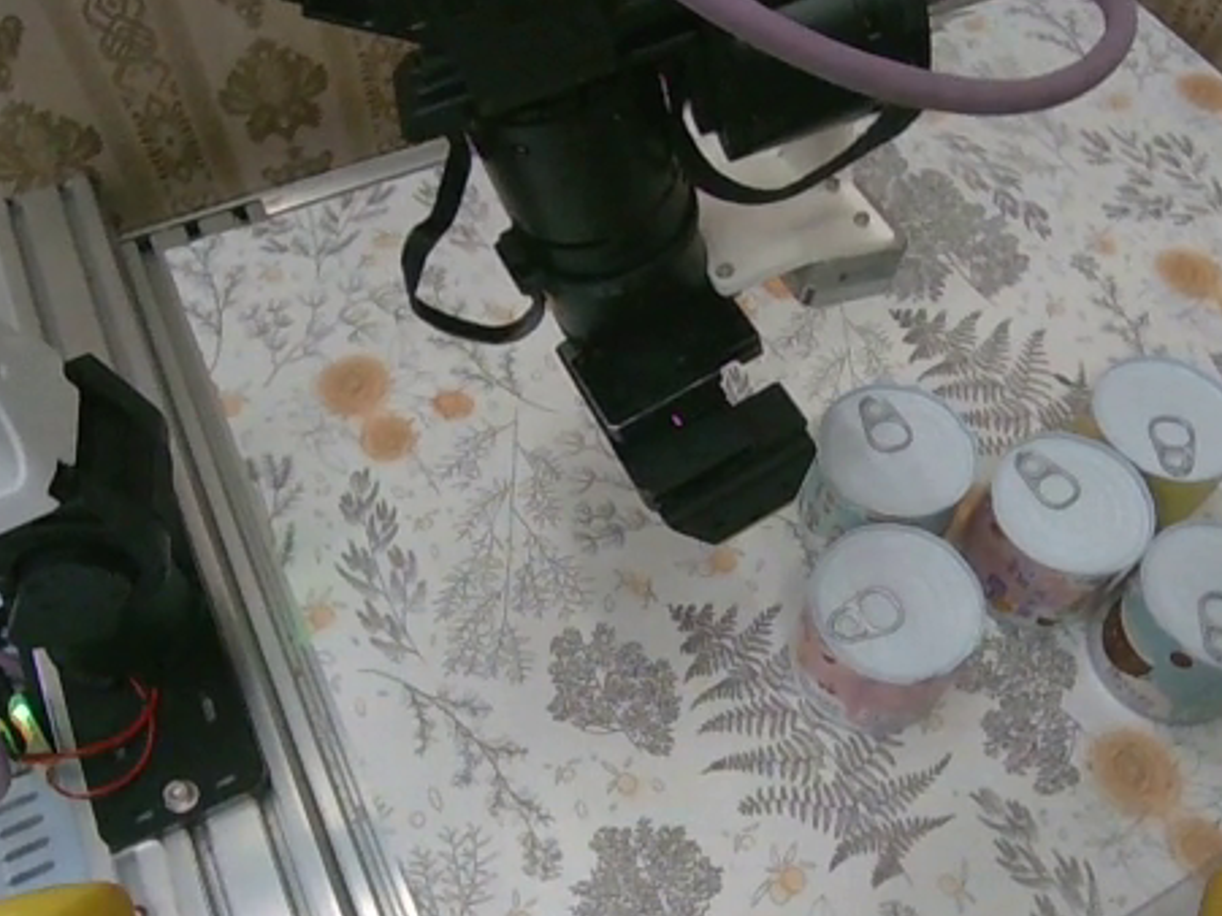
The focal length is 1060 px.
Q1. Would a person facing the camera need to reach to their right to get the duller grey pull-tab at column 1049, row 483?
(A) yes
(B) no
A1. B

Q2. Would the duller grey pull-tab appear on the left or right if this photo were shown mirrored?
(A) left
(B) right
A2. A

